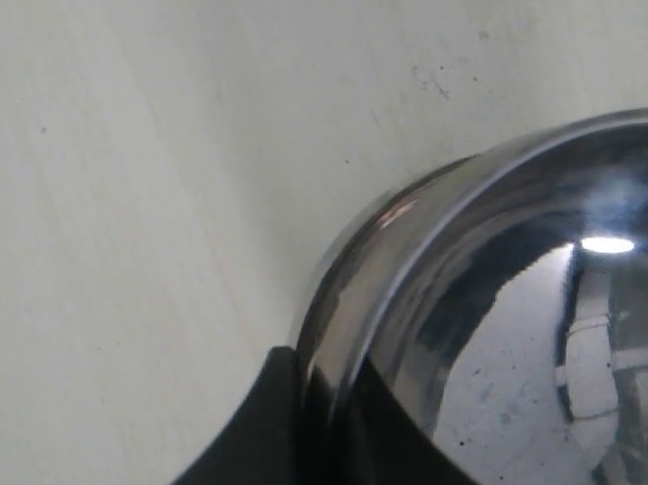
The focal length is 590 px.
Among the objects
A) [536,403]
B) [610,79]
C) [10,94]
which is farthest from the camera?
[610,79]

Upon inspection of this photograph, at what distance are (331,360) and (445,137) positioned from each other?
143mm

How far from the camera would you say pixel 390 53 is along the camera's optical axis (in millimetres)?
224

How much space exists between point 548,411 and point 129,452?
5.55 inches

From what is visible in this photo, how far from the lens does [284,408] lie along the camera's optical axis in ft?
0.296

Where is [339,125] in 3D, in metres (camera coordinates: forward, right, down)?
(0.220, 0.006, -0.044)

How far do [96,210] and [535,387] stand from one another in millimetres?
151

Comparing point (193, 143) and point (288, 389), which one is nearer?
point (288, 389)

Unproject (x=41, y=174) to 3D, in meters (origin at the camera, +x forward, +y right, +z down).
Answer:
(0.202, -0.097, -0.023)

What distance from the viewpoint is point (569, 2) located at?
23.6cm

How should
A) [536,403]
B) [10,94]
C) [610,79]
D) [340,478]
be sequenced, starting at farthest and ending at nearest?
[610,79] → [10,94] → [536,403] → [340,478]

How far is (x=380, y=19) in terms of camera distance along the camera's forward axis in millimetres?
222

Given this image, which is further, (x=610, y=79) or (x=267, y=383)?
(x=610, y=79)

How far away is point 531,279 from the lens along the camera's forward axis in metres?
0.152

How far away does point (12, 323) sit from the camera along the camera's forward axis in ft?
0.659

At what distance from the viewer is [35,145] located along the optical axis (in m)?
0.201

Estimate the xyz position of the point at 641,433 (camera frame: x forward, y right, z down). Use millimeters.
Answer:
(157, 83, 50)

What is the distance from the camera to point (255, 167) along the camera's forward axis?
0.215 metres

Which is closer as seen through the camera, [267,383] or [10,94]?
[267,383]

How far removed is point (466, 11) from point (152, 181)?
136 mm

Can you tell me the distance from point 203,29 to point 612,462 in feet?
0.612

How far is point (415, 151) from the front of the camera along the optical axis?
226 mm

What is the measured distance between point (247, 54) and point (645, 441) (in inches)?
6.86
